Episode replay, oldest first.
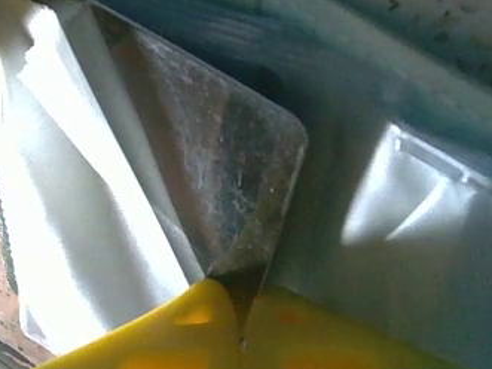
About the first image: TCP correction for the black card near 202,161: left: 0.6 centimeters and up: 2.5 centimeters
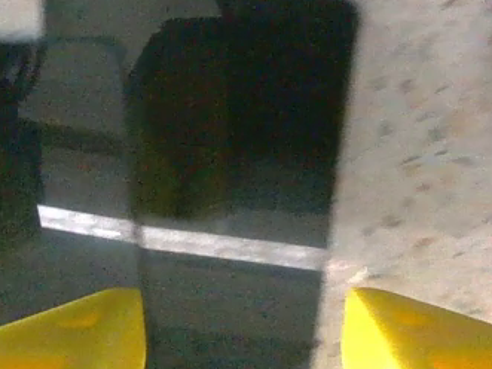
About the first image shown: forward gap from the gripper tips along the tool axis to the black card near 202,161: 0.6 centimeters
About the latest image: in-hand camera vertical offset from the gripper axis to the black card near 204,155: up: 1.6 centimeters
